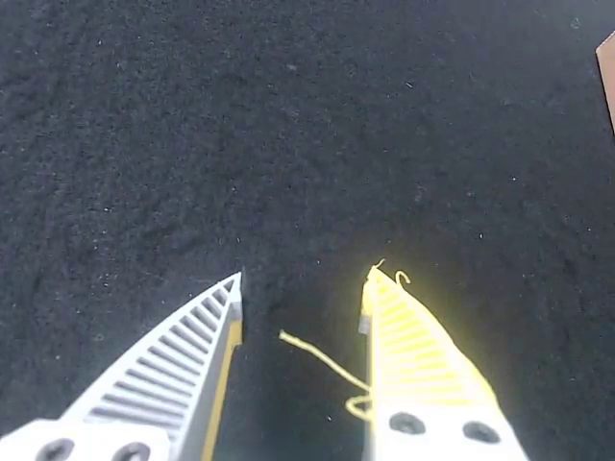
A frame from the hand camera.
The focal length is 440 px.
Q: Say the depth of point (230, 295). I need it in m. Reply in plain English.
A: 0.119 m, roughly.
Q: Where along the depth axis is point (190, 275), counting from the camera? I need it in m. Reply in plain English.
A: About 0.173 m.
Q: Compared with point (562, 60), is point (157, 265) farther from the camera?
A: No.
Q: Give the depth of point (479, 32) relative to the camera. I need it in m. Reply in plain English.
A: Roughly 0.280 m from the viewpoint.
